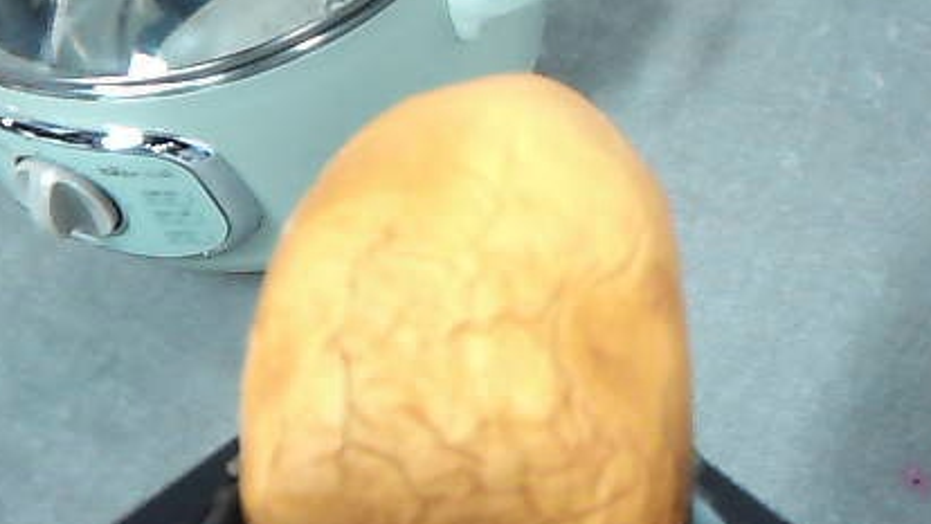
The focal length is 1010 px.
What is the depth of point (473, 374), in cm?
9.3
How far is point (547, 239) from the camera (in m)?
0.10
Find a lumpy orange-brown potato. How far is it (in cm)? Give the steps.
Pixel: (468, 372)
Edges: (243, 436), (688, 448)
Size in pixels = sqrt((688 - 243)^2 + (448 - 436)^2) = 445 px
True size: about 4.5 cm
Depth = focal length * true size / size in pixels = 1010 * 4.5 / 445 = 10.2 cm
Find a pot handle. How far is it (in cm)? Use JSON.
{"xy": [475, 5], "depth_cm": 34.0}
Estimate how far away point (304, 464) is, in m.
0.09
